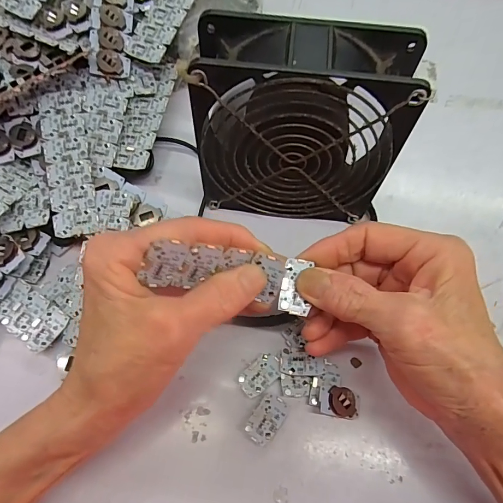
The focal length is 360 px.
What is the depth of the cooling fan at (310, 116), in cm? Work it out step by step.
Opposite edges: (188, 93), (432, 93)
Physical size ~ 15.4 cm
Size in pixels = 432 - 188 = 244 px
Distance = focal length * physical size / size in pixels = 360 * 15.4 / 244 = 22.7 cm
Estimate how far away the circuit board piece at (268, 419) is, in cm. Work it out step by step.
Opposite edges: (281, 397), (252, 441)
Physical size ~ 3.2 cm
Size in pixels = sqrt((281 - 252)**2 + (441 - 397)**2) = 53 px
Distance = focal length * physical size / size in pixels = 360 * 3.2 / 53 = 21.7 cm
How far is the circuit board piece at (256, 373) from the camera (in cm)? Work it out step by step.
Opposite edges: (242, 391), (277, 357)
Physical size ~ 3.1 cm
Size in pixels = sqrt((277 - 242)**2 + (391 - 357)**2) = 49 px
Distance = focal length * physical size / size in pixels = 360 * 3.1 / 49 = 22.8 cm
